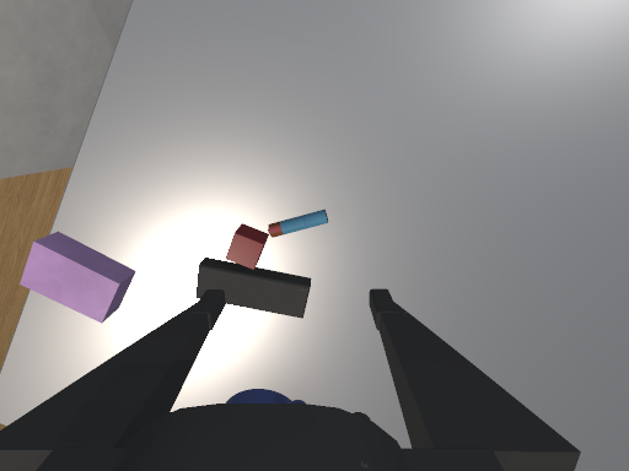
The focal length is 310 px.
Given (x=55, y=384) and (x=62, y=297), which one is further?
(x=55, y=384)

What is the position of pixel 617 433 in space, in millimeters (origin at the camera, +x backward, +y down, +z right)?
(-301, 193, 295)

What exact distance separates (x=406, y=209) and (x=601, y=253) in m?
0.157

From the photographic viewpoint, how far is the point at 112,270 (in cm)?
24.0

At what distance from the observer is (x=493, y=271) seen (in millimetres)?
246

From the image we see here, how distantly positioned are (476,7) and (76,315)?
37.8 centimetres

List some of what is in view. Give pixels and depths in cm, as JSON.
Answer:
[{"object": "block", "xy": [254, 287], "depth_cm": 23.8}, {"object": "cube", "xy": [247, 245], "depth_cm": 22.0}, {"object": "battery", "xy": [297, 223], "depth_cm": 22.6}]

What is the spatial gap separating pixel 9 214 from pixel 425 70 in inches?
58.58

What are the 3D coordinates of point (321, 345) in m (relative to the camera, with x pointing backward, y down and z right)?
(-0.274, 0.097, 0.006)

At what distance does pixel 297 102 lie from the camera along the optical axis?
0.208 m

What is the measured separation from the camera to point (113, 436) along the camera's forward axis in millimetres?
69

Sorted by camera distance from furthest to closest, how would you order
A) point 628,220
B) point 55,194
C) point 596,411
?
1. point 55,194
2. point 596,411
3. point 628,220

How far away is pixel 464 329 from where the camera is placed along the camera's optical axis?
0.265 meters

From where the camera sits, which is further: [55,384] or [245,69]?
[55,384]

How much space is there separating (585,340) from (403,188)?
213 mm

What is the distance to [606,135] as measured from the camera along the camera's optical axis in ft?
0.691

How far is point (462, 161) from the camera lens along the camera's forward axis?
0.218 metres

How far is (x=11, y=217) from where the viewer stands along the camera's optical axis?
1.120 metres
